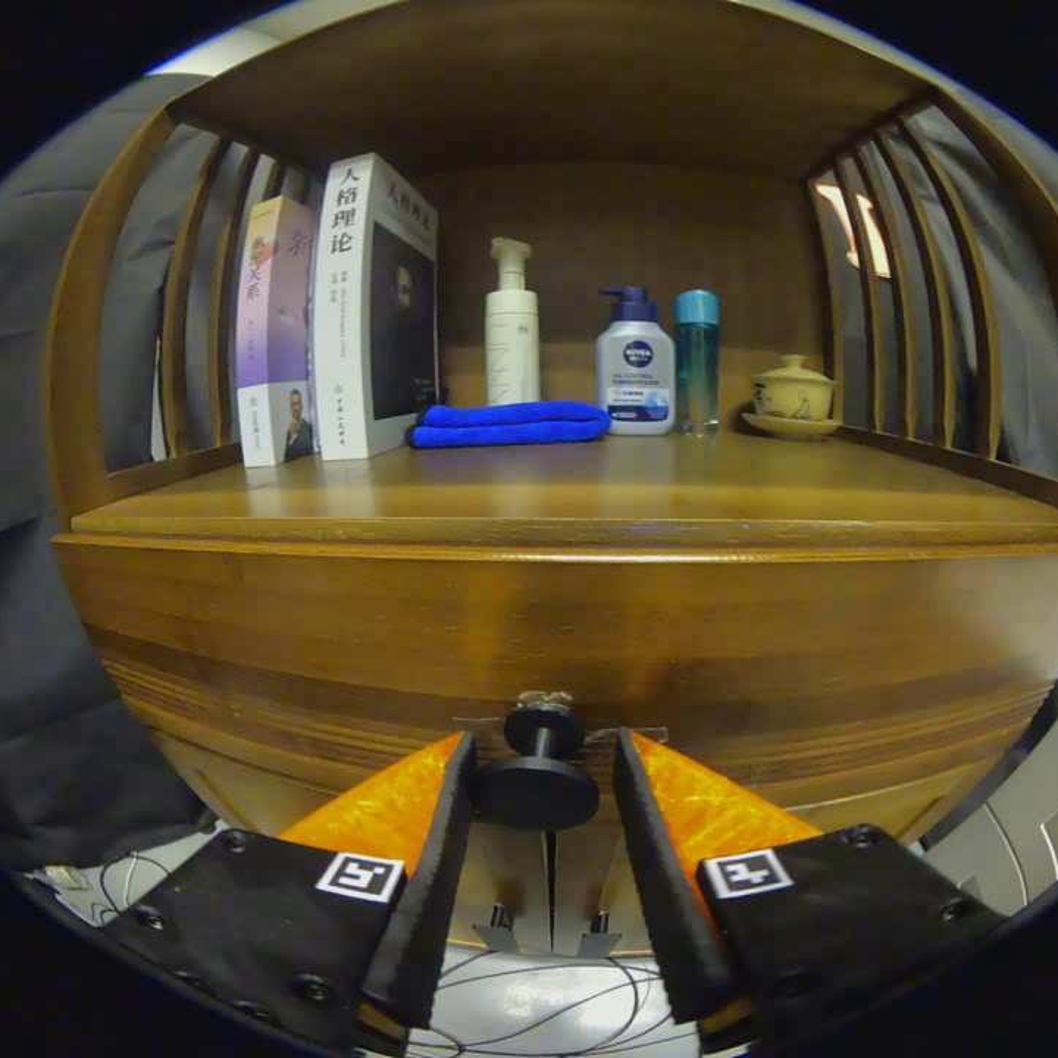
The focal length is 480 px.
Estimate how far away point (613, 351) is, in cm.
33.0
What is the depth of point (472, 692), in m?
0.145
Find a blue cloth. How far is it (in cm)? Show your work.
Pixel: (542, 420)
Edge pixels: (411, 428), (609, 419)
Span in pixels = √((609 - 411)² + (428 - 419)²) = 198 px
Physical span ≈ 13.2 cm
Distance from the camera = focal length × physical span / span in pixels = 480 × 13.2 / 198 = 32.0 cm
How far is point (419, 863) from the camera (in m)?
0.070
